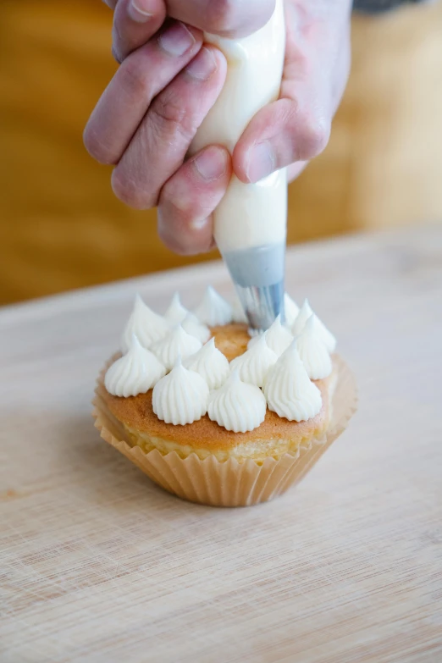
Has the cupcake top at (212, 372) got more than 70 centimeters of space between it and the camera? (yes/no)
No.
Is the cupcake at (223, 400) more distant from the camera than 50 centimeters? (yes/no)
No.
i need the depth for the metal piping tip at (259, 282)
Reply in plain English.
The range from the camera to the metal piping tip at (259, 282) is 34.4 centimeters.
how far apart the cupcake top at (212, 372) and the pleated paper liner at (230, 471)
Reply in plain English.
The direct distance between the cupcake top at (212, 372) and the pleated paper liner at (230, 471) works out to 3.1 centimeters.
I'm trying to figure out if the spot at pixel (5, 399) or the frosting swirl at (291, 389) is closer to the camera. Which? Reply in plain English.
Between the frosting swirl at (291, 389) and the spot at pixel (5, 399), the nearer to the camera turns out to be the frosting swirl at (291, 389).
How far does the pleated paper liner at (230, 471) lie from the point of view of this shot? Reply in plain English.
The pleated paper liner at (230, 471) has a depth from the camera of 32.4 centimeters.
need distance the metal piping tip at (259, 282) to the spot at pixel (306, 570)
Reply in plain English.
The metal piping tip at (259, 282) and the spot at pixel (306, 570) are 8.5 centimeters apart.
